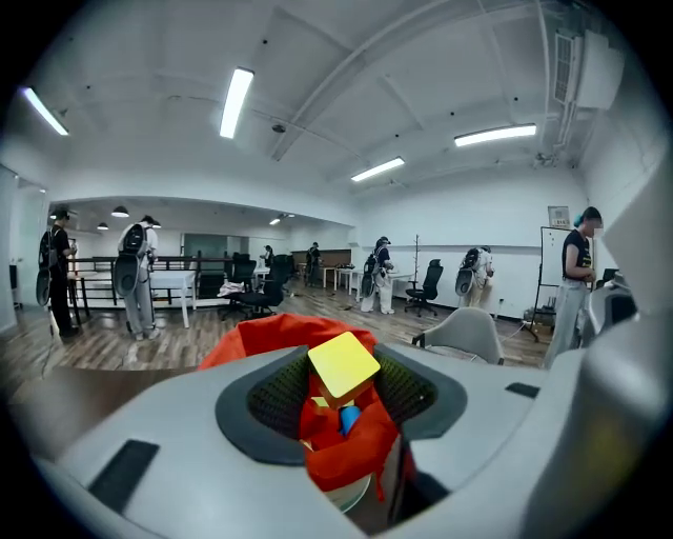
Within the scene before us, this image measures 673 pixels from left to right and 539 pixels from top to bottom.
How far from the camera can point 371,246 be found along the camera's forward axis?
4691mm

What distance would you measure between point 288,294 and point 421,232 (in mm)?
3831

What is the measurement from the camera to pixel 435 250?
3368 millimetres

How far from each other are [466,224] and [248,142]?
494.5cm

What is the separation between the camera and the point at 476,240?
2647mm

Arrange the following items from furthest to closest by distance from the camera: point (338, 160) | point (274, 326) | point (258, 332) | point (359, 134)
point (338, 160)
point (359, 134)
point (274, 326)
point (258, 332)

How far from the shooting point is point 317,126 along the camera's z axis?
233.5cm

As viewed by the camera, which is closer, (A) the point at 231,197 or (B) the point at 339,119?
(B) the point at 339,119

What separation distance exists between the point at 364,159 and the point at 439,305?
370.2cm

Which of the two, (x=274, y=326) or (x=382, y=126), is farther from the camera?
(x=382, y=126)

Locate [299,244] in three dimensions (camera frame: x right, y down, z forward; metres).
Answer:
(-1.453, -0.842, 5.712)

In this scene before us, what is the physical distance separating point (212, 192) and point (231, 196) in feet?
1.31

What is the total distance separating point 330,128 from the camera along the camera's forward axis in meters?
2.39

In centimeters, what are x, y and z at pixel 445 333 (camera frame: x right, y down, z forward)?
(69.2, 42.7, 87.7)

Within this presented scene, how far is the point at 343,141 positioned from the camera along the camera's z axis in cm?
272.9

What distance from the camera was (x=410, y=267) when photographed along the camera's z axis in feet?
12.67

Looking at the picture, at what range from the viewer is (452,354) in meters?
1.60

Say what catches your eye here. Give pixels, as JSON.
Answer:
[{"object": "yellow plastic cube", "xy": [342, 362]}]
